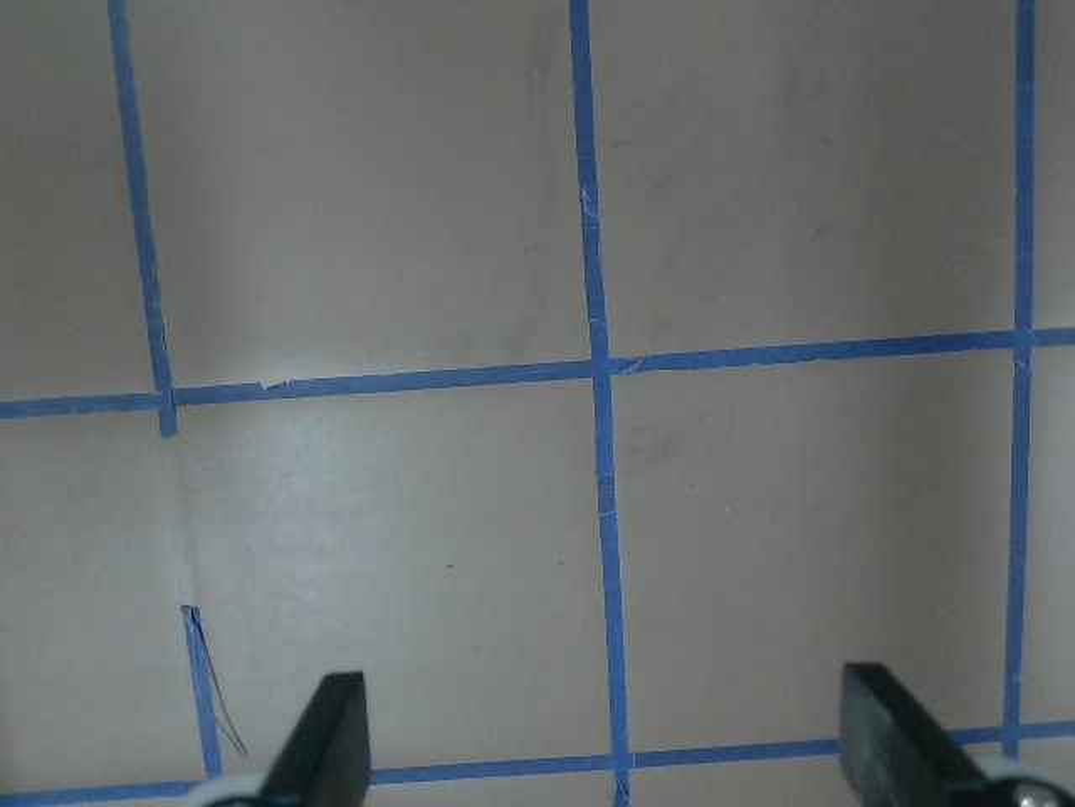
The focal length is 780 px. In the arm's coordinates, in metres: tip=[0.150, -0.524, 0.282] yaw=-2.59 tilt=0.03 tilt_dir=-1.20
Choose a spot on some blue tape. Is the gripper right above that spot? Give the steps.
Blue tape: pixel (143, 205)
Where the gripper would land: (560, 465)
Gap right in the image: about -0.224 m
Gap up in the image: about 0.151 m
Image right, in the arm's axes = (cos(yaw), sin(yaw)) = (cos(-2.59), sin(-2.59)) = (-0.852, -0.524)
Image up, in the arm's axes = (-sin(yaw), cos(yaw)) = (0.524, -0.852)
Move = gap right * image right + gap up * image up = -0.224 * (-0.852, -0.524) + 0.151 * (0.524, -0.852) = (0.270, -0.011) m
New position = tip + move = (0.150, -0.524) + (0.270, -0.011) = (0.420, -0.535) m
Distance to move = sqrt(0.270^2 + (-0.011)^2) = 0.270 m
Lined up (within 0.02 m)? 0.270 >= 0.02, so no
